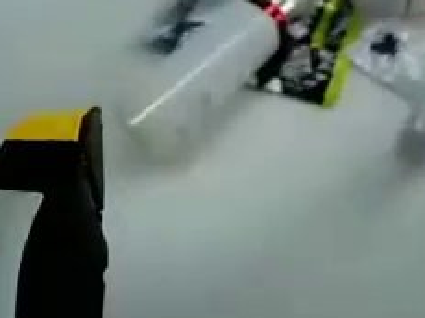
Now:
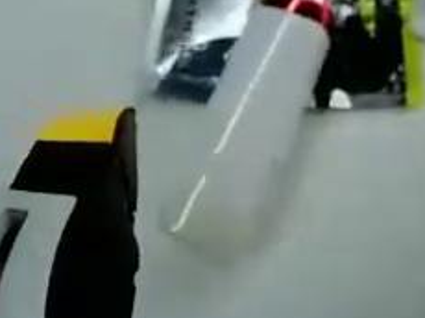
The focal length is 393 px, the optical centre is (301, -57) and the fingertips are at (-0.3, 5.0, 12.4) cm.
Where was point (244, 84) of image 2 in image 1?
[212, 49]
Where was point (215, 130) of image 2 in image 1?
[181, 70]
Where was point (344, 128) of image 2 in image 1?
[271, 105]
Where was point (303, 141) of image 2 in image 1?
[237, 104]
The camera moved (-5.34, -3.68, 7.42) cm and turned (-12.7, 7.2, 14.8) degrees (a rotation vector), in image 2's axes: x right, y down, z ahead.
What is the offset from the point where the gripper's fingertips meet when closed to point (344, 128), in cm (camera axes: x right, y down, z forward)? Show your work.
In image 1: (271, 105)
Lens distortion: noticeable, but triangulation still works here
Without the rotation = (271, 105) rotated by (12.7, -7.2, -14.8) degrees = (254, 20)
Shift in y = 20 - 128 = -108 px
Pixels from centre = 20 - (-57) = 77 px
Depth = (focal length * move down - pixels from centre * move ahead) / shift = (393 * (-3.68) - 77 * 7.42) / (-108) = (-1446.24 - 571.34) / (-108) = -2017.58 / (-108) = 18.7 cm
Right of the camera ~ 2.2 cm
Down from the camera ~ 9.6 cm
From the fingertips = (right, down, depth) - fingertips = (2.2, 9.6, 18.7) - (-0.3, 5.0, 12.4) = (2.5, 4.6, 6.3) cm
If I closed now, would that point be between the fingertips? no
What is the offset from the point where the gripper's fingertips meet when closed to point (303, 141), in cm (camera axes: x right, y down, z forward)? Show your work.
In image 1: (237, 104)
Lens distortion: noticeable, but triangulation still works here
Without the rotation = (237, 104) rotated by (12.7, -7.2, -14.8) degrees = (222, 29)
Shift in y = 29 - 141 = -112 px
Pixels from centre = 29 - (-57) = 86 px
Depth = (focal length * move down - pixels from centre * move ahead) / shift = (393 * (-3.68) - 86 * 7.42) / (-112) = (-1446.24 - 638.12) / (-112) = -2084.36 / (-112) = 18.6 cm
Right of the camera ~ 0.1 cm
Down from the camera ~ 10.3 cm
From the fingertips = (right, down, depth) - fingertips = (0.1, 10.3, 18.6) - (-0.3, 5.0, 12.4) = (0.4, 5.3, 6.2) cm
If I closed now, would that point be between the fingertips? no
